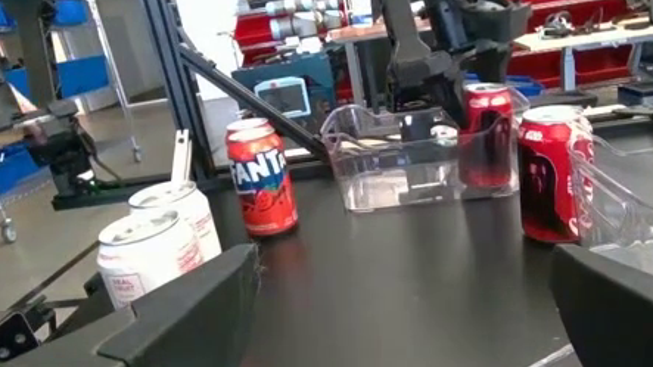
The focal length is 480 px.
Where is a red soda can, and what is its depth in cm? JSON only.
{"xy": [485, 165], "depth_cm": 56.0}
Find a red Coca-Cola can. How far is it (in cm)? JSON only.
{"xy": [554, 130], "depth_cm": 43.6}
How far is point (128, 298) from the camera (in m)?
0.315
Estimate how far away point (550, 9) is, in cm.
316.2
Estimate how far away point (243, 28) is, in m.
3.033
